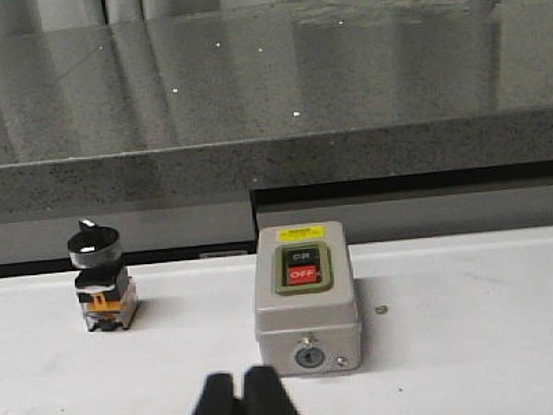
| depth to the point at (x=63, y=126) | 57 centimetres |
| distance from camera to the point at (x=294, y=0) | 103 centimetres |
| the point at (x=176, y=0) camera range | 104 centimetres |
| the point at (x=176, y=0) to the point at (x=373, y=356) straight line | 78 centimetres |
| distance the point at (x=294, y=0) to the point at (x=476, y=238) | 63 centimetres |
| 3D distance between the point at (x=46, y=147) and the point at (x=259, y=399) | 47 centimetres |
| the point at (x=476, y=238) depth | 51 centimetres |
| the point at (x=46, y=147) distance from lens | 53 centimetres |
